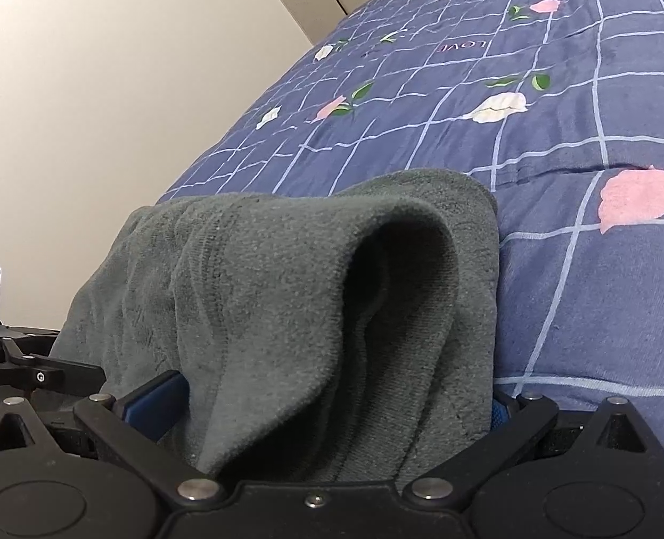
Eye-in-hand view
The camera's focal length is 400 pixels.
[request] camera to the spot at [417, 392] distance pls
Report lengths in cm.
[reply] ~10.0 cm
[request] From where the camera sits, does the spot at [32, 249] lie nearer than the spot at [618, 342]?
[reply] No
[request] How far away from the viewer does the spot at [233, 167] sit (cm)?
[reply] ~48.2 cm
